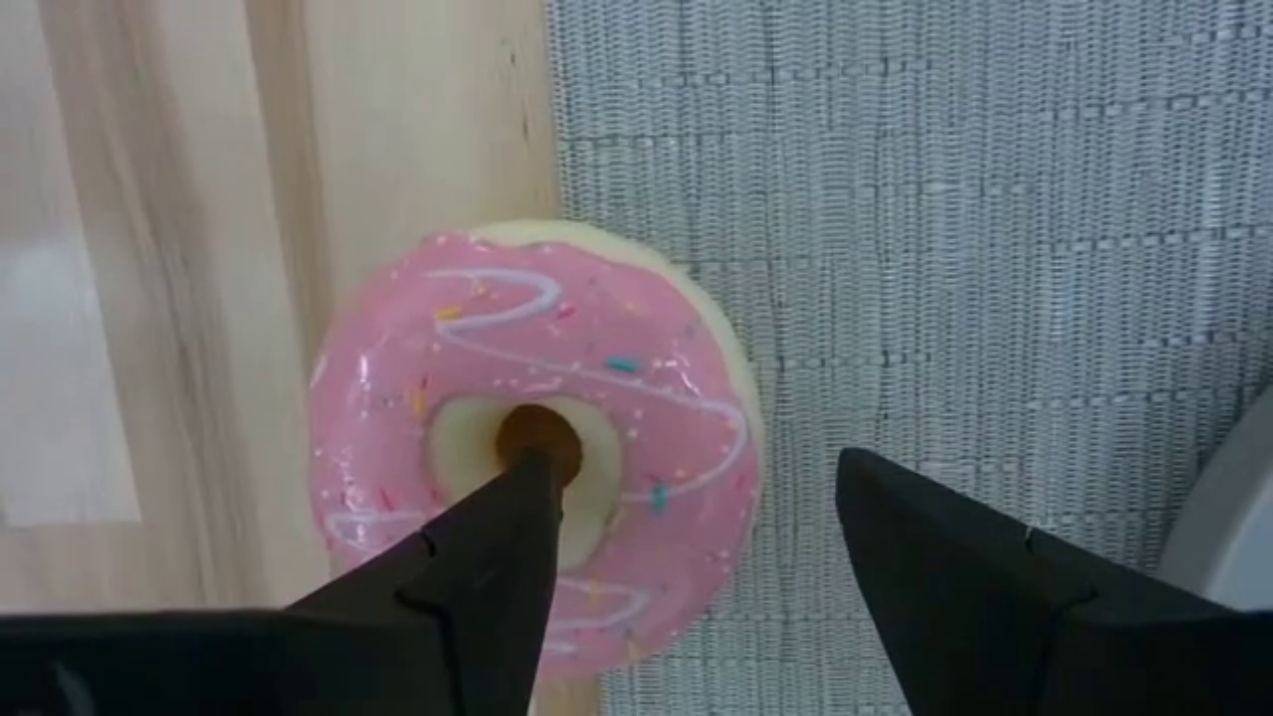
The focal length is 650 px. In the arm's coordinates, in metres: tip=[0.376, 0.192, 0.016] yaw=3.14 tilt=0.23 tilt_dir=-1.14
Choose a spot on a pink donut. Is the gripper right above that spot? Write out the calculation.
Pink donut: pixel (532, 438)
Spot straight below the gripper: (700, 471)
Gap right in the picture ≈ -0.029 m
Gap up in the picture ≈ 0.005 m
Picture right, in the arm's axes = (cos(yaw), sin(yaw)) = (cos(3.14), sin(3.14)) = (-1.000, 0.002)
Picture up, in the arm's axes = (-sin(yaw), cos(yaw)) = (-0.002, -1.000)
Move = gap right × picture right + gap up × picture up = -0.029 × (-1.000, 0.002) + 0.005 × (-0.002, -1.000) = (0.029, -0.005) m
New position = tip + move = (0.376, 0.192) + (0.029, -0.005) = (0.405, 0.187) m
Distance to move = √(0.029² + (-0.005)²) = 0.029 m
Lined up (within 0.02 m)? 0.029 ≥ 0.02, so no
